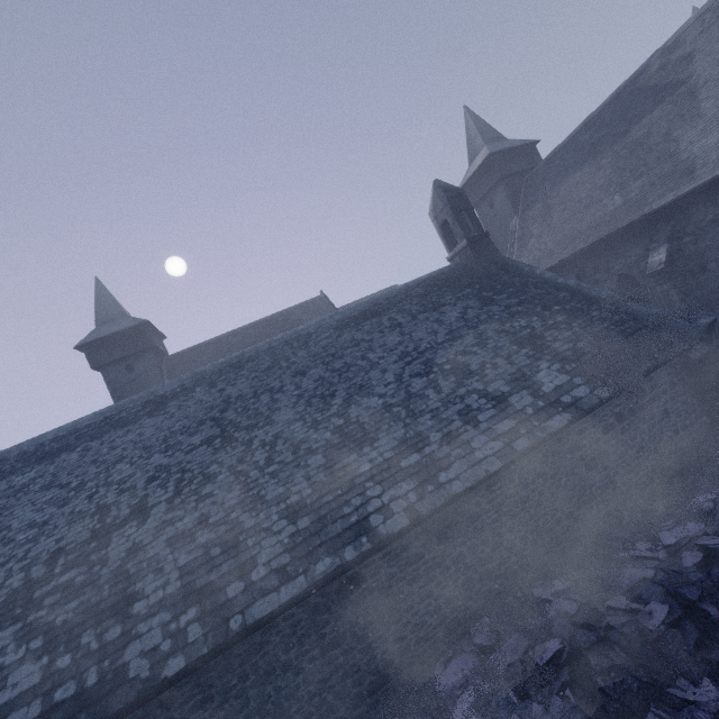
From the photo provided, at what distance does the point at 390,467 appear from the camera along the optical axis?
902 centimetres

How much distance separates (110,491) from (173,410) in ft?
9.96

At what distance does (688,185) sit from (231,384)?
17858 mm

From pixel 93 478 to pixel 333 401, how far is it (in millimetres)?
7237

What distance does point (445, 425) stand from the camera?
978cm

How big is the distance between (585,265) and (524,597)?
52.1 feet

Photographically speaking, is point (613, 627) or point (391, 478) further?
point (391, 478)

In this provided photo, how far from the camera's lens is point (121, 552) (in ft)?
27.5

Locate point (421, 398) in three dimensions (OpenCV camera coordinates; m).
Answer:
(1.85, 1.15, 10.66)

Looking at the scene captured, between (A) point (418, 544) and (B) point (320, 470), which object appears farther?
(B) point (320, 470)

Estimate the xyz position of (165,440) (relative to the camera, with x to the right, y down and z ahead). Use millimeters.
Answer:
(-5976, 2512, 11086)

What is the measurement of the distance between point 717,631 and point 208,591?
868cm

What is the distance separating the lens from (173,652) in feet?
21.9

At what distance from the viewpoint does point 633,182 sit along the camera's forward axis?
15.4 meters

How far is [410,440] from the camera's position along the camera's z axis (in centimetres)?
955

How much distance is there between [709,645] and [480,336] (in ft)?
29.0

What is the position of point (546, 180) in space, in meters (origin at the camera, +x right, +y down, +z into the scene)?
(11.09, -10.62, 21.31)

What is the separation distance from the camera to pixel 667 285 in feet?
46.2

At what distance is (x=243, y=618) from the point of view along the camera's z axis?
6.93 metres

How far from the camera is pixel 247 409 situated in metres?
11.5

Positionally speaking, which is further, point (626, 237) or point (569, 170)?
point (569, 170)

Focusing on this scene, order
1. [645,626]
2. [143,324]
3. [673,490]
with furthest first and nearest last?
[143,324]
[673,490]
[645,626]

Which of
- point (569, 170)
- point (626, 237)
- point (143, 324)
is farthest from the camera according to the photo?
point (143, 324)
